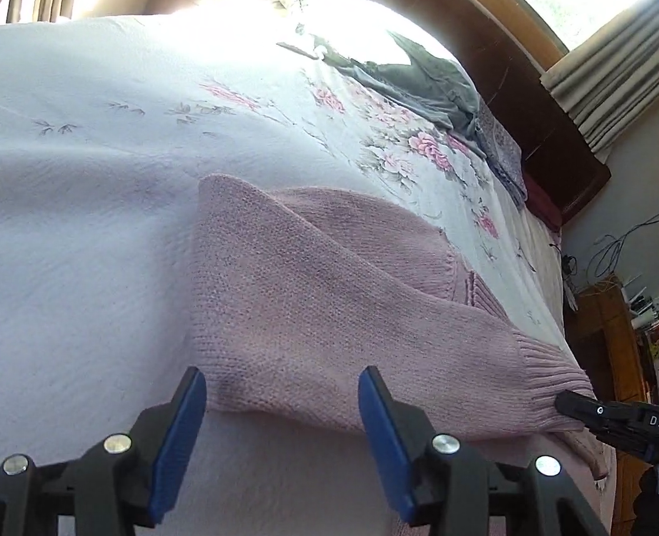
Query: How far away does the spot at <235, 478> sit from the point where this was shot in cm?
Result: 14.0 cm
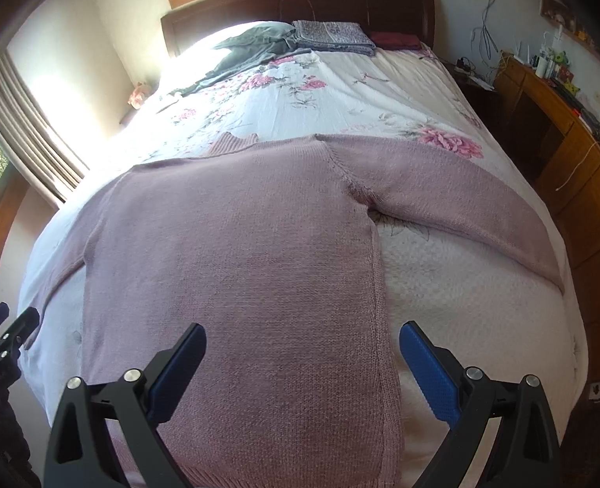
Query: How far away does the spot at <430, 125> sit from the point where this was shot in cm?
Result: 37.2 cm
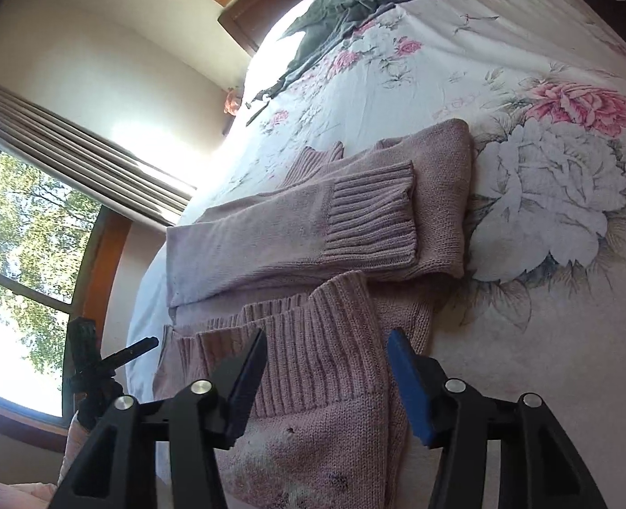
Query: How far away does the spot at <268, 411> sit from the point where this was shot in cm?
Result: 17.5 cm
